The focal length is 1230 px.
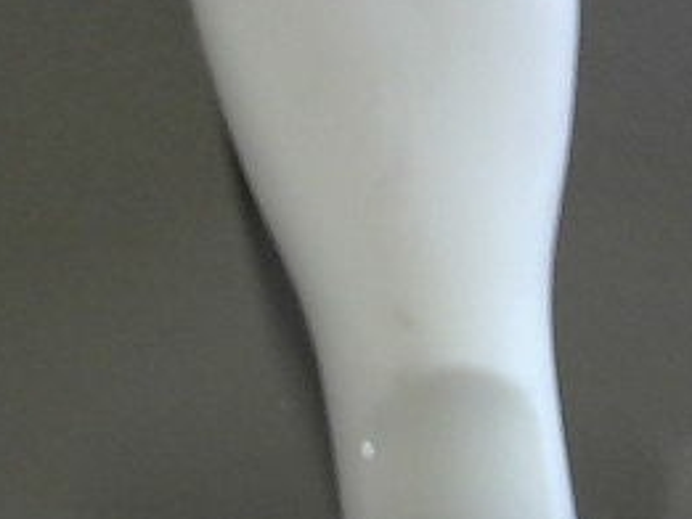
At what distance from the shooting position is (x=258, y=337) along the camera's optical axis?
0.615 feet

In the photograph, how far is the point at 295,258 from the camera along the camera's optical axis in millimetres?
164

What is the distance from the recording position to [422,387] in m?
0.158

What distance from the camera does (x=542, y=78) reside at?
0.155 meters

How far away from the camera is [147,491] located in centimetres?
19.5

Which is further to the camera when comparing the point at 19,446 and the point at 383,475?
the point at 19,446

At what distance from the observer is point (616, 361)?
0.625 feet

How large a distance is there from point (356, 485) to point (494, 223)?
0.039 metres

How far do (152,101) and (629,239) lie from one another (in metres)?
0.074

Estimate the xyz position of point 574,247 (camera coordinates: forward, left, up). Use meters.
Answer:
(0.185, -0.034, 0.002)

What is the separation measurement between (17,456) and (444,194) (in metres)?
0.084

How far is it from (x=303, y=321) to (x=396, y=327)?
0.107 feet

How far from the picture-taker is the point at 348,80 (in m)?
0.149

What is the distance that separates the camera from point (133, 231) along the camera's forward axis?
18.2cm

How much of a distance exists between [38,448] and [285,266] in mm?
48

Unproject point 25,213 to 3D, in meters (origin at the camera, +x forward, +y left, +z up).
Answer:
(0.180, 0.047, 0.007)

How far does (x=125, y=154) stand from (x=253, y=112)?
30 millimetres

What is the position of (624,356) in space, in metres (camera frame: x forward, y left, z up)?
(0.190, -0.043, -0.015)

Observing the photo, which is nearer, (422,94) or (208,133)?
(422,94)

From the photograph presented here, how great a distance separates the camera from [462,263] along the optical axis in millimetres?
155
